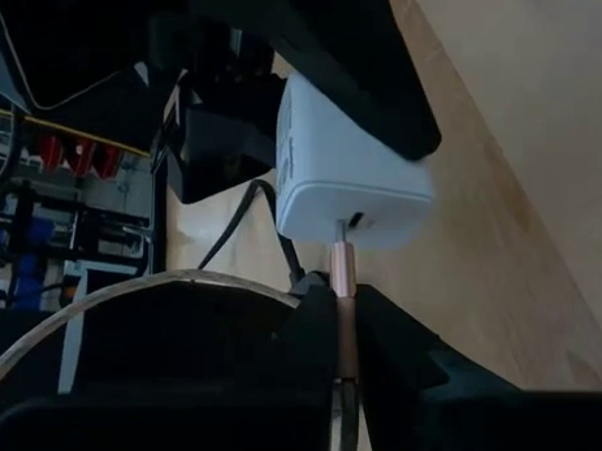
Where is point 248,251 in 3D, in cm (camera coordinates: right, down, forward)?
(-4.8, 2.4, 39.0)

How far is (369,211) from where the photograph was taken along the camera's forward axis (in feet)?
0.339

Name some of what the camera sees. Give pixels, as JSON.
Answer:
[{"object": "copper-coloured cable plug", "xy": [343, 302]}]

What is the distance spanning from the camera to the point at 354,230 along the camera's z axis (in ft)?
0.362

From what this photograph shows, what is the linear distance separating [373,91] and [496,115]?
122mm

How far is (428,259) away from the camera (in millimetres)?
215

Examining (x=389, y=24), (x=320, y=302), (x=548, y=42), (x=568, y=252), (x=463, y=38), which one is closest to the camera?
(x=320, y=302)

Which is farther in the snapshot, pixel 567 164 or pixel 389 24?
pixel 567 164

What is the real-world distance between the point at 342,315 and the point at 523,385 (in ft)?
0.392

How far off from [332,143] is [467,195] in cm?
12.6

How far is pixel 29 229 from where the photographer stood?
294.9 centimetres

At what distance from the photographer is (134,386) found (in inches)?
6.94

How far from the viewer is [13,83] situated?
0.391 ft

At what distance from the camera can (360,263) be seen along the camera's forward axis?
25.8cm

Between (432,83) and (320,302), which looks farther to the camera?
(432,83)

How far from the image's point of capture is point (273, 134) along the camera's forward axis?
0.149 metres

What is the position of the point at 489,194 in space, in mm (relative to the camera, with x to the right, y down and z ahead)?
(86, -14, 193)

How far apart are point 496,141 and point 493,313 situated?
3.11 inches
